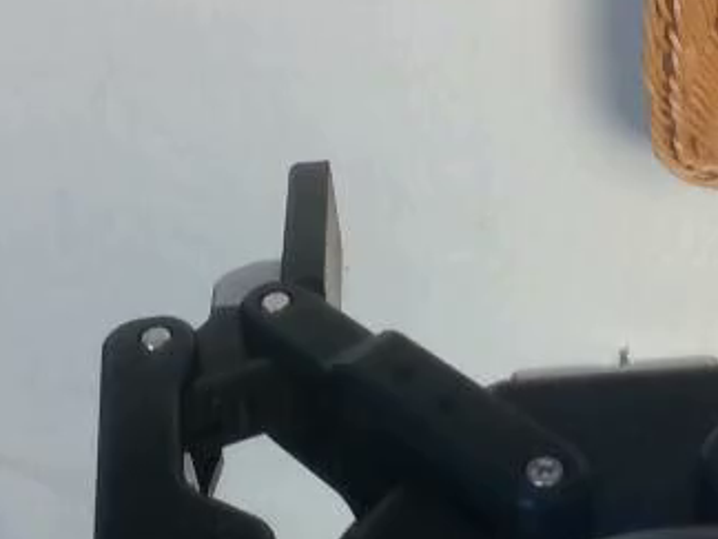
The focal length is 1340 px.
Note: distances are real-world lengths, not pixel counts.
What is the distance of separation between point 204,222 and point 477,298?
14.2cm

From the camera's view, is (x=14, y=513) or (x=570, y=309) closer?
(x=570, y=309)

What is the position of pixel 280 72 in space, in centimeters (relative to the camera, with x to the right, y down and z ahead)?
(-3.5, -8.8, 61.3)

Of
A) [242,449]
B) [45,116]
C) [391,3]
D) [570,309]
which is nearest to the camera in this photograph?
[391,3]

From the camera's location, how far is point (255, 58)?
24.00 inches

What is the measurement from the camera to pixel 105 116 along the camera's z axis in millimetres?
632

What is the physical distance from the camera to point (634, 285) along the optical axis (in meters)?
0.674

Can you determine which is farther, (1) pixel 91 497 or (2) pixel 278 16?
(1) pixel 91 497

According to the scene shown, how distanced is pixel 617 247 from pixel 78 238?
0.266m

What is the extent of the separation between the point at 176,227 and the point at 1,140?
0.089 meters

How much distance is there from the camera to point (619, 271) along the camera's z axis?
2.198 ft

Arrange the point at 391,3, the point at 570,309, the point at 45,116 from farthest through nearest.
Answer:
1. the point at 570,309
2. the point at 45,116
3. the point at 391,3

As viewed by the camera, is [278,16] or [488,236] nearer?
[278,16]

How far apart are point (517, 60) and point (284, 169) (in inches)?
4.79

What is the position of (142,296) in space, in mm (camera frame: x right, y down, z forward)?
(-110, 14, 694)

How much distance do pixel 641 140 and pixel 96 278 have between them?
27.8 centimetres

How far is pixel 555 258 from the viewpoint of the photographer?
0.666m

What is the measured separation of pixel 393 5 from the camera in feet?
1.937

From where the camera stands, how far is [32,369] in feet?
2.387

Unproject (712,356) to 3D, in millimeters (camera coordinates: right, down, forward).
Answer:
(185, 45, 698)

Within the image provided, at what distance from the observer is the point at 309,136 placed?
0.632 meters

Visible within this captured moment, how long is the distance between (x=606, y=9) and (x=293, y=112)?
0.481ft

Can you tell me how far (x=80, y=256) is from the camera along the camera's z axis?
681 mm
